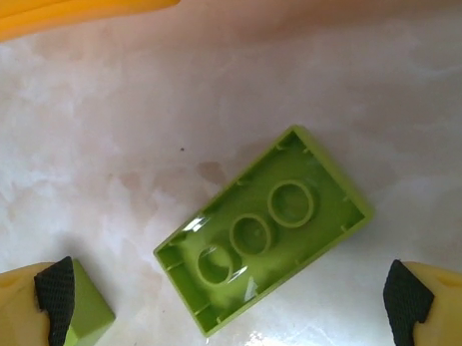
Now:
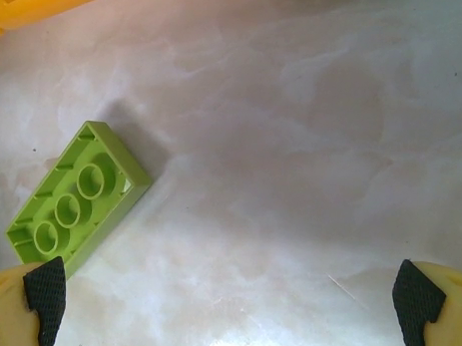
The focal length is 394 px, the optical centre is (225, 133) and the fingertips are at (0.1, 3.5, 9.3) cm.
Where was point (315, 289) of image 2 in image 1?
out of view
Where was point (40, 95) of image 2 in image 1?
[194, 81]
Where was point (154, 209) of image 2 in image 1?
[369, 245]
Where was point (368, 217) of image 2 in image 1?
out of view
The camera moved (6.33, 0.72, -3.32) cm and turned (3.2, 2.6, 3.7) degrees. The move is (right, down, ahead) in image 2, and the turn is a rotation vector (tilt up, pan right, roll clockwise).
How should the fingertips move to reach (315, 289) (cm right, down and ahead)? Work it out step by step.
In image 1: out of view, so can't triangulate
Estimated depth ≈ 11.8 cm
Right of the camera = (x - centre x) * depth / focal length = (315 - 225) * 11.8 / 394 = 2.7 cm
Down from the camera = (y - centre y) * depth / focal length = (289 - 133) * 11.8 / 394 = 4.7 cm
Offset = (right, down, depth) - fingertips = (2.7, 4.7, 11.8) - (0.1, 3.5, 9.3) = (2.6, 1.2, 2.5) cm
Between the fingers? no
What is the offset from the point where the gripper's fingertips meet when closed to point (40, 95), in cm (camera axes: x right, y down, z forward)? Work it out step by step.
In image 1: (194, 81)
Lens distortion: small
Corrected for the turn = (194, 81) rotated by (-3.2, -2.6, -3.7) degrees = (174, 106)
Parallax in x = 174 - 40 = 134 px
Pixels from centre = 174 - 225 = -51 px
Depth = (focal length * move right - pixels from centre * move ahead) / parallax = (394 * 6.33 - (-51) * (-3.32)) / 134 = (2494.02 - 169.32) / 134 = 2324.7 / 134 = 17.3 cm
Right of the camera = (x - centre x) * depth / focal length = (40 - 225) * 17.3 / 394 = -8.1 cm
Down from the camera = (y - centre y) * depth / focal length = (95 - 133) * 17.3 / 394 = -1.7 cm
Offset = (right, down, depth) - fingertips = (-8.1, -1.7, 17.3) - (0.1, 3.5, 9.3) = (-8.2, -5.2, 8.0) cm
Between the fingers? no
